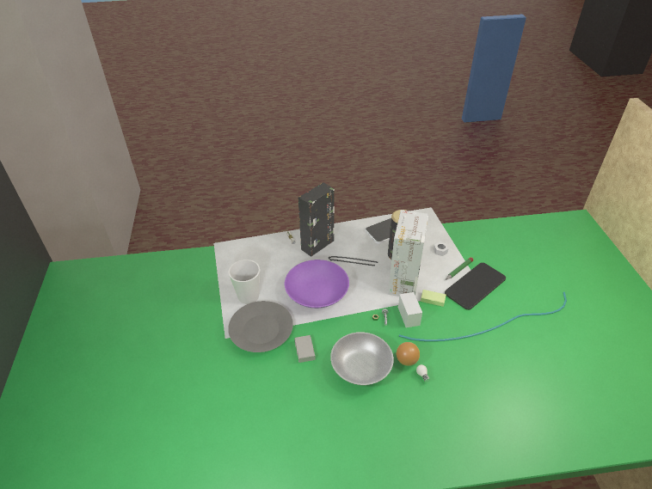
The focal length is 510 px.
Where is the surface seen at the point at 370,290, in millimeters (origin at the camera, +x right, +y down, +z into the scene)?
(106, 110, 1239)

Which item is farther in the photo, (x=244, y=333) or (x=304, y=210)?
(x=304, y=210)

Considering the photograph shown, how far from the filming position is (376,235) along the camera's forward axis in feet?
4.494

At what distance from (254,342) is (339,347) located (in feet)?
0.618

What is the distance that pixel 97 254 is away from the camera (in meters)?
2.098

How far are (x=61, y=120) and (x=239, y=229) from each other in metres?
0.910

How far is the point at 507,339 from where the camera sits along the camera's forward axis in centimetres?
113.1

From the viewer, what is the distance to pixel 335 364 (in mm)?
1056

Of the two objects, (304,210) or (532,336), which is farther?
(304,210)

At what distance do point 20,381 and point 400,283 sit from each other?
840 millimetres

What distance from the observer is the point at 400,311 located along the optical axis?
1183 millimetres

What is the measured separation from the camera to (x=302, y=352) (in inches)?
42.77

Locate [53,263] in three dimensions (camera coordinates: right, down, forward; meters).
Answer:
(-0.700, 0.049, 1.316)

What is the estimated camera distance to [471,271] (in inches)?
50.06

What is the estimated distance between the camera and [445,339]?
112.6 cm

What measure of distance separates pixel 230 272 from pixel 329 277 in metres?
0.244

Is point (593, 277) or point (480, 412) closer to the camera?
point (480, 412)

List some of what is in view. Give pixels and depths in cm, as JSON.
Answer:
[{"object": "cup", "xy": [244, 273], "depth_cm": 121.4}, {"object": "ball", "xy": [408, 353], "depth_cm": 105.2}, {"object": "box", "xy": [407, 252], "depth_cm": 112.2}, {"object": "bowl", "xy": [361, 358], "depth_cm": 109.1}]
